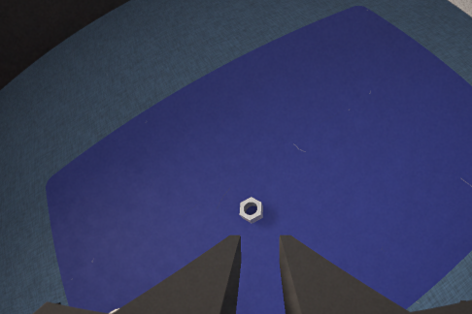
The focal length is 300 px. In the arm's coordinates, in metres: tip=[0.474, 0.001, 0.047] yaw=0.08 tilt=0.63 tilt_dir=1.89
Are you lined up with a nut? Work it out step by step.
Nut: at (252, 204)
Spot straight below the gripper: (279, 272)
Gap right in the image ≈ -0.023 m
Gap up in the image ≈ 0.064 m
Image right, in the arm's axes = (cos(yaw), sin(yaw)) = (cos(0.08), sin(0.08)) = (0.997, 0.080)
Image up, in the arm's axes = (-sin(yaw), cos(yaw)) = (-0.080, 0.997)
Move = gap right · image right + gap up · image up = -0.023 · (0.997, 0.080) + 0.064 · (-0.080, 0.997) = (-0.028, 0.062) m
Target = tip + move = (0.474, 0.001) + (-0.028, 0.062) = (0.446, 0.063) m
Distance to move = √((-0.028)² + 0.062²) = 0.068 m
Lined up (within 0.02 m)? 0.068 ≥ 0.02, so no
